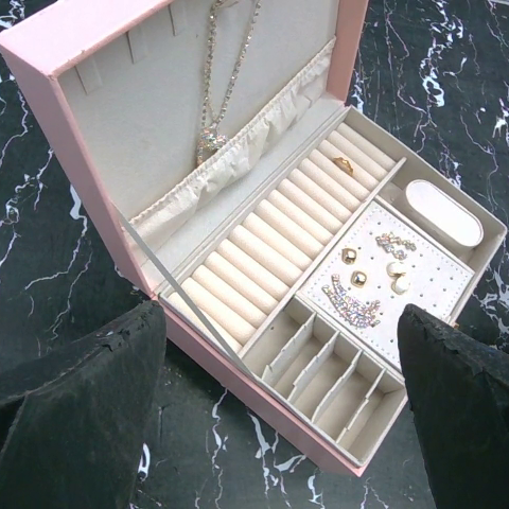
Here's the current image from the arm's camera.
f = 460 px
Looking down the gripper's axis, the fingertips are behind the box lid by 4 in.
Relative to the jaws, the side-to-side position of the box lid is 2 in to the left.
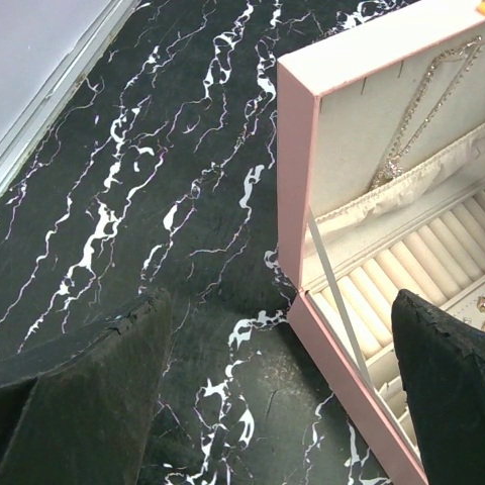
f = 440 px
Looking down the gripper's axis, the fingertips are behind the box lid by 5 in.
